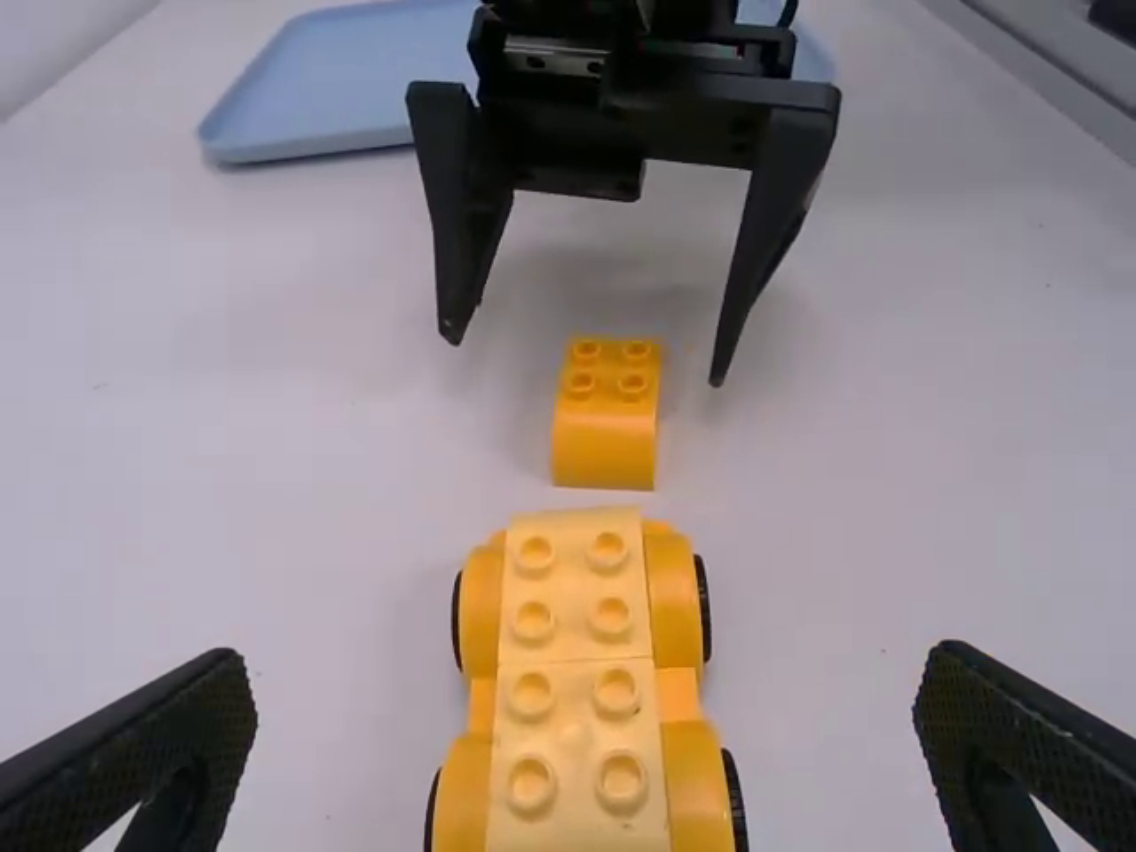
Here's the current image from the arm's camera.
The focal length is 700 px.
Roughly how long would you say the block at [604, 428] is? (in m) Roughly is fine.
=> Best guess, 0.05 m.
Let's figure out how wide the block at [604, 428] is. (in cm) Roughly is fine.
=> About 3 cm.
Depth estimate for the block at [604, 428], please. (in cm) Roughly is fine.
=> It's 21 cm away.
